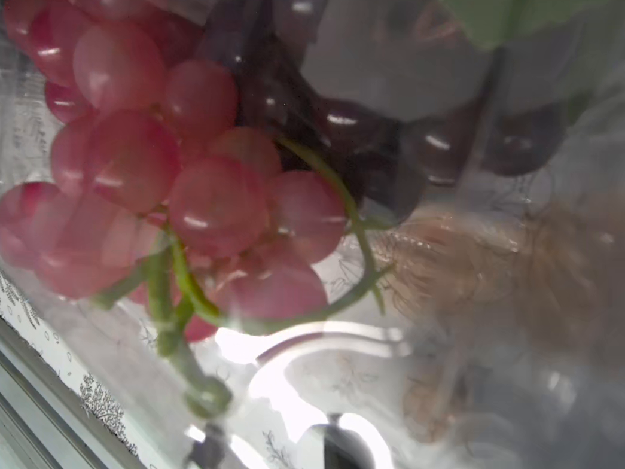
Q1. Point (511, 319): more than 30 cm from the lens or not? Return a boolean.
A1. false

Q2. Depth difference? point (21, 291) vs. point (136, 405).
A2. 4.7 cm

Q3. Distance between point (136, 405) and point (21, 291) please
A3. 11.9 cm

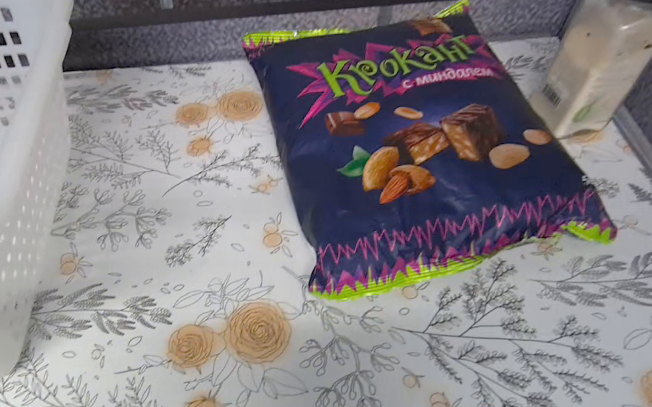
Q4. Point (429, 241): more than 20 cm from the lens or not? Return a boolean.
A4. true

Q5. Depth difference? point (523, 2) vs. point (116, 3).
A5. 9.2 cm

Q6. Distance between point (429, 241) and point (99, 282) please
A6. 20.7 cm

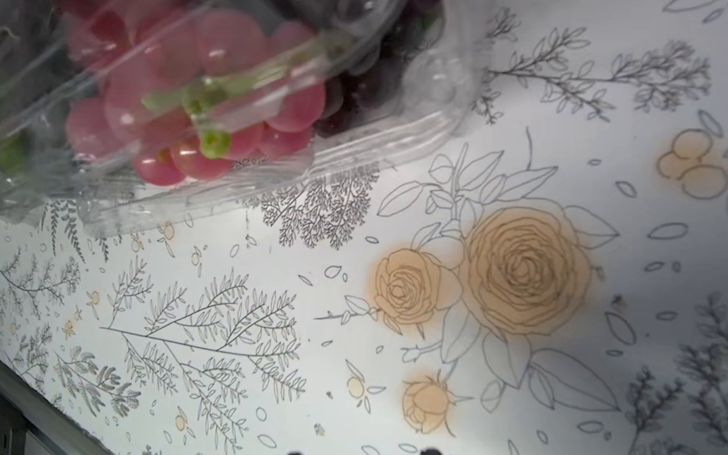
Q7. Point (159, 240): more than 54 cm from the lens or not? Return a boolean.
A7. false

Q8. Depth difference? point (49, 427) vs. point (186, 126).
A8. 18.6 cm

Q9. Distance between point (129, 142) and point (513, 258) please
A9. 12.2 cm

